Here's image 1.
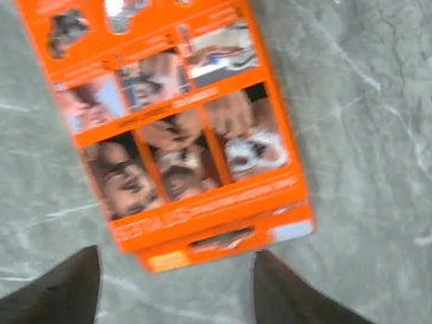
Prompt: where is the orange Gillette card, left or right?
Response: left

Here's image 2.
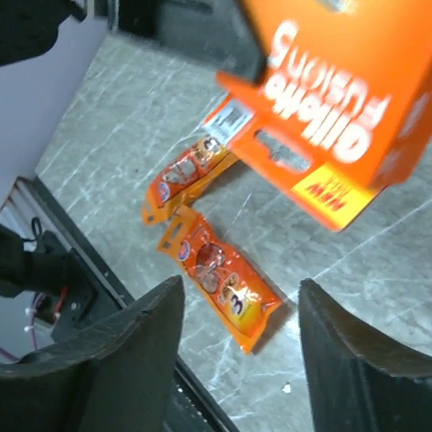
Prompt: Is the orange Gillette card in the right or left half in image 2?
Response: right

